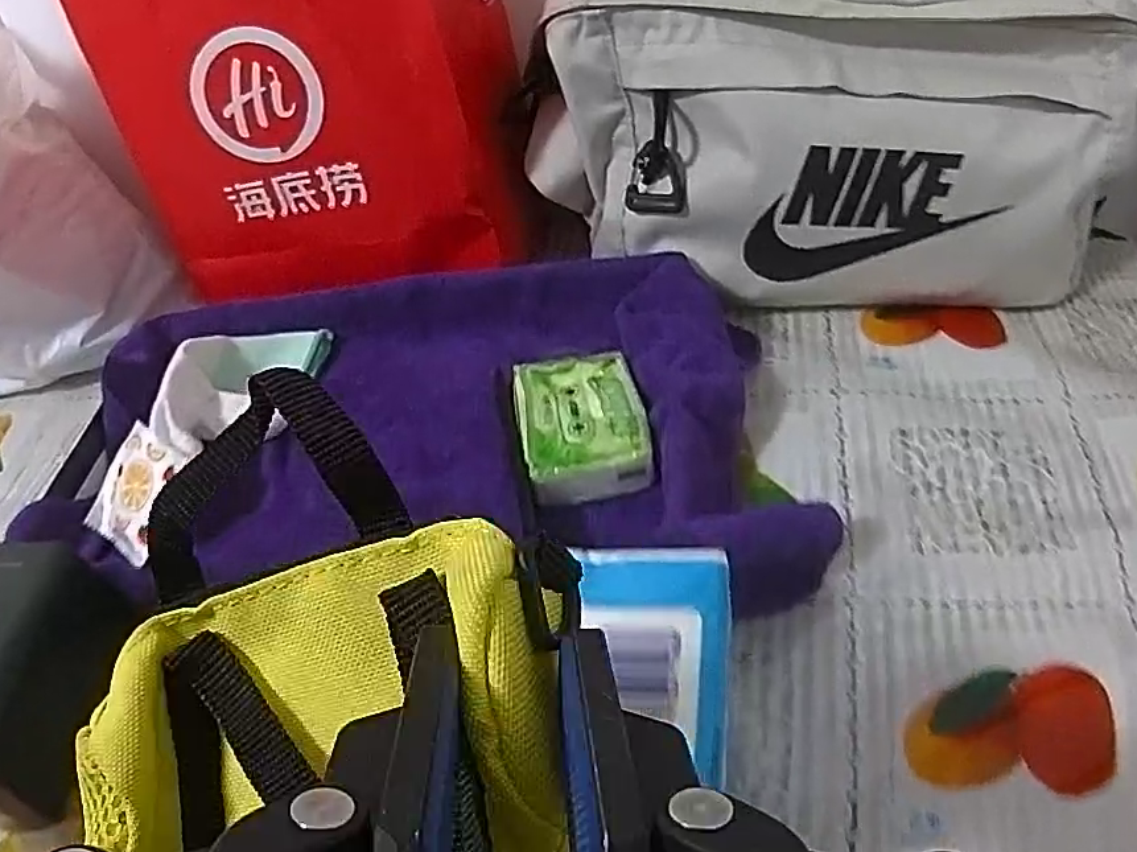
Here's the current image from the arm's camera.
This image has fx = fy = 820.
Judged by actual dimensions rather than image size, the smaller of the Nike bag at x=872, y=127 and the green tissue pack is the green tissue pack.
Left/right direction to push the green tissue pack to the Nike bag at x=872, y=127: right.
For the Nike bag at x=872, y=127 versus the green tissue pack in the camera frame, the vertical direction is up.
